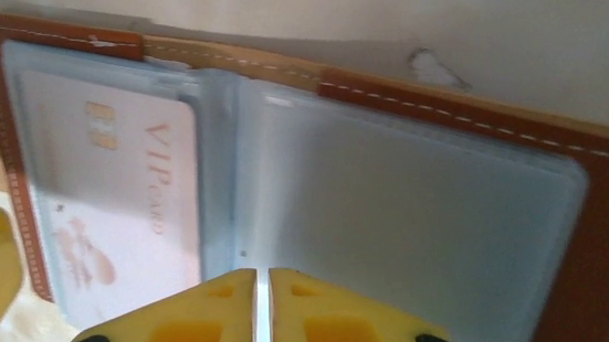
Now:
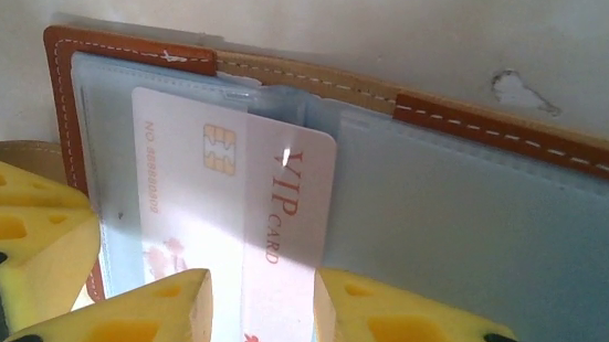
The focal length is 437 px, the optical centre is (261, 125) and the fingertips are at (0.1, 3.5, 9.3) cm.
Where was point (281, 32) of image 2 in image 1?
[208, 14]
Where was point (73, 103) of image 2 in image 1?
[6, 92]
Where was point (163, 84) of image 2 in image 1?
[93, 70]
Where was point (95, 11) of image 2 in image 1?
out of view
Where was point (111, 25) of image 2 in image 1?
[42, 10]
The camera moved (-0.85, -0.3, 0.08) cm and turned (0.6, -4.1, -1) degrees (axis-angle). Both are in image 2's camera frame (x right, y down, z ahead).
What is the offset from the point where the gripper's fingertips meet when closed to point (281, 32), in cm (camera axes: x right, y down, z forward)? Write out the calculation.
Match in image 1: (208, 14)
Lens distortion: small
Without the rotation = (208, 14) rotated by (-0.6, 4.1, 1) degrees = (241, 19)
Shift in x = 241 - 281 = -40 px
Pixels from centre = 241 - 261 = -20 px
Depth = (focal length * move right - pixels from centre * move ahead) / shift = (437 * (-0.85) - (-20) * 0.08) / (-40) = (-371.45 - (-1.6)) / (-40) = -369.85 / (-40) = 9.2 cm
Right of the camera = (x - centre x) * depth / focal length = (281 - 261) * 9.2 / 437 = 0.4 cm
Down from the camera = (y - centre y) * depth / focal length = (32 - 125) * 9.2 / 437 = -2.0 cm
From the fingertips = (right, down, depth) - fingertips = (0.4, -2.0, 9.2) - (0.1, 3.5, 9.3) = (0.3, -5.5, -0.1) cm
Between the fingers? no
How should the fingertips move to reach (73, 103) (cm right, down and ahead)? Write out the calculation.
Match in image 1: (6, 92)
Lens distortion: small
Without the rotation = (6, 92) rotated by (-0.6, 4.1, 1) degrees = (47, 94)
Shift in x = 47 - 73 = -26 px
Pixels from centre = 47 - 261 = -214 px
Depth = (focal length * move right - pixels from centre * move ahead) / shift = (437 * (-0.85) - (-214) * 0.08) / (-26) = (-371.45 - (-17.12)) / (-26) = -354.33 / (-26) = 13.6 cm
Right of the camera = (x - centre x) * depth / focal length = (73 - 261) * 13.6 / 437 = -5.9 cm
Down from the camera = (y - centre y) * depth / focal length = (103 - 125) * 13.6 / 437 = -0.7 cm
From the fingertips = (right, down, depth) - fingertips = (-5.9, -0.7, 13.6) - (0.1, 3.5, 9.3) = (-6.0, -4.2, 4.3) cm
Between the fingers? no
